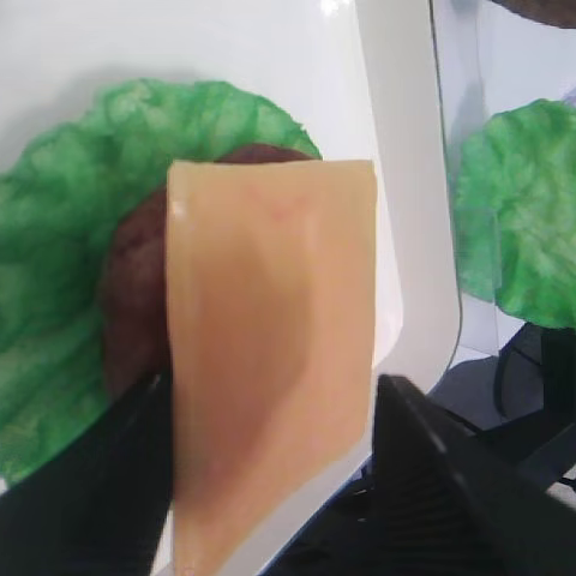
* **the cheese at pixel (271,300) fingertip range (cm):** 2
